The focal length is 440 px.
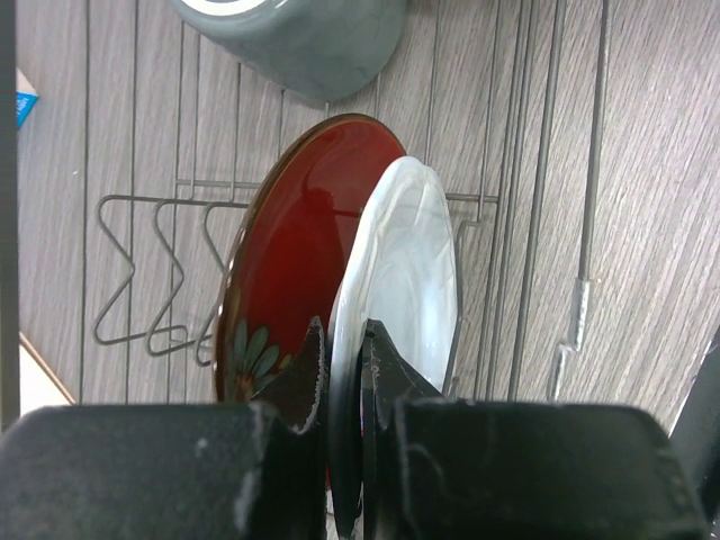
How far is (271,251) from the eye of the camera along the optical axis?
13.6 centimetres

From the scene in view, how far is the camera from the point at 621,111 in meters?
0.222

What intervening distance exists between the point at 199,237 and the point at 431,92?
18.3cm

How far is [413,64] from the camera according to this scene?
0.253 metres

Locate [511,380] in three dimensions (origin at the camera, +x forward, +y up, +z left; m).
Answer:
(0.249, -0.061, -0.085)

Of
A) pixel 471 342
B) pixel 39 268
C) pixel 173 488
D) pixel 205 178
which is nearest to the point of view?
pixel 173 488

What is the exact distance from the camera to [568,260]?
0.773ft

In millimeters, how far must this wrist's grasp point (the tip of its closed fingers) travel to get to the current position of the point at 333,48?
128

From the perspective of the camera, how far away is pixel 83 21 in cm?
32.9

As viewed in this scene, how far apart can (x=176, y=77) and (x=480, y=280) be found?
0.249m

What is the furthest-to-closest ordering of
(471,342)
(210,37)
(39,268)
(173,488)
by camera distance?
(39,268) > (471,342) > (210,37) > (173,488)

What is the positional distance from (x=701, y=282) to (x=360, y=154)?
7.25 inches

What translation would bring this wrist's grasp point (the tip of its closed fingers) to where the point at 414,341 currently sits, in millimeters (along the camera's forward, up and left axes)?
(34, -10, -25)

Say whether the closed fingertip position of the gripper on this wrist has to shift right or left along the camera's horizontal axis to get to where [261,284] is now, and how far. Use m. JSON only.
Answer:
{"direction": "left", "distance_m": 0.027}

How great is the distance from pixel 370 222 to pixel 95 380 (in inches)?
13.04

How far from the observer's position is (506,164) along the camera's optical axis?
24.1 cm

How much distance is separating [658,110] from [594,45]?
4.6 cm

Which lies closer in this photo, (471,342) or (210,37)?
(210,37)

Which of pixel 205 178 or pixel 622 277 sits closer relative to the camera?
pixel 622 277

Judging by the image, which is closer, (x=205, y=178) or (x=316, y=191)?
(x=316, y=191)

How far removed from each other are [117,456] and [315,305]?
0.123 m

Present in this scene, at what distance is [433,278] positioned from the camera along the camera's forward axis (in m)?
0.183

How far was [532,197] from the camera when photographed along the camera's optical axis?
239mm

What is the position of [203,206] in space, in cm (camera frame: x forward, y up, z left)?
(30.8, 4.6, 11.0)

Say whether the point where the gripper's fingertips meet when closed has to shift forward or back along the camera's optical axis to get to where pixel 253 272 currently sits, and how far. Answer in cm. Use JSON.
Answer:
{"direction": "back", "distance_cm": 1.8}

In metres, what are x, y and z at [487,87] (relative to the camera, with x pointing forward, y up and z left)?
(0.242, 0.102, -0.070)

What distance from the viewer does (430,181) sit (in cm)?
16.7
